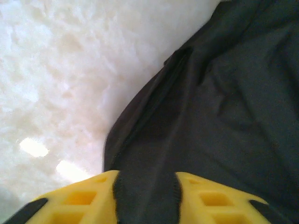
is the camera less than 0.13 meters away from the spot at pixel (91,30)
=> Nope.
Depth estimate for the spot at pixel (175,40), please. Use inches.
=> 11.0 inches.
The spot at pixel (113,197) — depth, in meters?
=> 0.079 meters.
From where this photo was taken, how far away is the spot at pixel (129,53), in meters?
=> 0.268 meters.
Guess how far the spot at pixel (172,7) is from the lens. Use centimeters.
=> 27.3 centimeters.
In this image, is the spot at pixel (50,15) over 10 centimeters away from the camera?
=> Yep.
